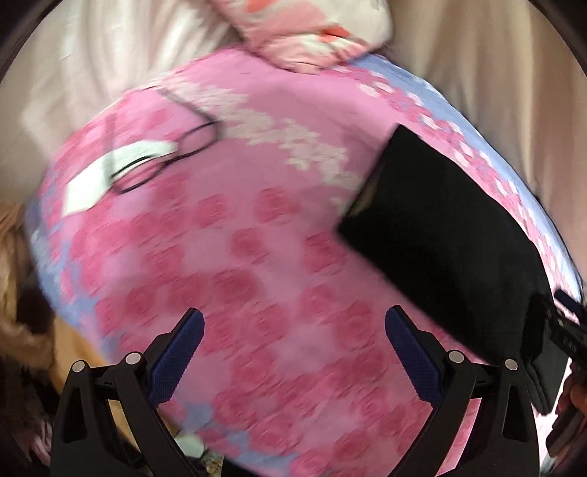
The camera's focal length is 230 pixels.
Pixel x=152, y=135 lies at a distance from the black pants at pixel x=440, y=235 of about 12.5 inches.
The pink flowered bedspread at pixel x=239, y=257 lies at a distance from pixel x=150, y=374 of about 4.4 inches.
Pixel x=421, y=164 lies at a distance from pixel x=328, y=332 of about 7.4 inches.
